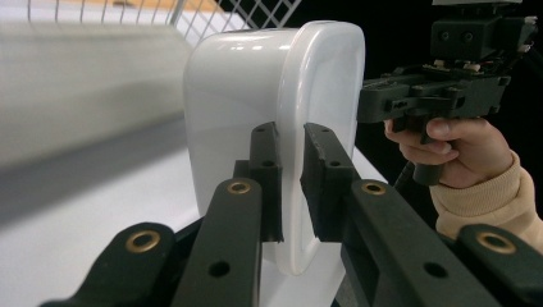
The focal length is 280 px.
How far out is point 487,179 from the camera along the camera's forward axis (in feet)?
0.93

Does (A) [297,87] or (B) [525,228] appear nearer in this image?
(A) [297,87]

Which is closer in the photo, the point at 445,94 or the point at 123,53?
the point at 445,94

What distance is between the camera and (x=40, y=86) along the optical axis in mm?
257

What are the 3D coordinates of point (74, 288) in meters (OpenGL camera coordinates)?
(-0.144, -0.099, -0.201)

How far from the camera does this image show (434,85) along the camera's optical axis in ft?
0.71

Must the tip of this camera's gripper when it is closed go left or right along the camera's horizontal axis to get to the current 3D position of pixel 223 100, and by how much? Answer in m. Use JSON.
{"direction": "left", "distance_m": 0.030}

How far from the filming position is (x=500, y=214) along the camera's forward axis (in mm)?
281

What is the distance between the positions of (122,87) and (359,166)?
424mm

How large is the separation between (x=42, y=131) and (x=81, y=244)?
0.341 feet

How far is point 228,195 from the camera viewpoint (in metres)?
0.07

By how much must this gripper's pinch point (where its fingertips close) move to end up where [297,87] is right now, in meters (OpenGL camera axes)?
(0.007, 0.024, -0.013)

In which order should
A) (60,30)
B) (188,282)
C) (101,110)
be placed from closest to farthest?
(188,282)
(101,110)
(60,30)

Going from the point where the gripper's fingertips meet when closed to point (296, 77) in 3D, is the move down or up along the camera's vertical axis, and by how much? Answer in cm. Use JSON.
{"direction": "up", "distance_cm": 2.8}

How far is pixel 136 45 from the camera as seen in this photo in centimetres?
36.6

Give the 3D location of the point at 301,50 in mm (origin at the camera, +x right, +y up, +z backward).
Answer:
(13, 46, -124)

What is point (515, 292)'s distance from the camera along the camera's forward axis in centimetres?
4.8

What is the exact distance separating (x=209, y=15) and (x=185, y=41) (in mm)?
156

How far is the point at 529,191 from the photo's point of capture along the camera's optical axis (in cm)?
27.6

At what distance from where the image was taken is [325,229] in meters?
0.09

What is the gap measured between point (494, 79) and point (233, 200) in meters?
0.25

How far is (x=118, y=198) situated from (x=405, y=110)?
259mm

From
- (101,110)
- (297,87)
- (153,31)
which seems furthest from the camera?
(153,31)

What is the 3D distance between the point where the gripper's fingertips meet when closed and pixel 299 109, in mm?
22

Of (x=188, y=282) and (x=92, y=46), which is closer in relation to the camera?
(x=188, y=282)

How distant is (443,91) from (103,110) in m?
0.31

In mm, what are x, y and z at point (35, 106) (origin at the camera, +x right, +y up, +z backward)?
(-209, 42, -244)
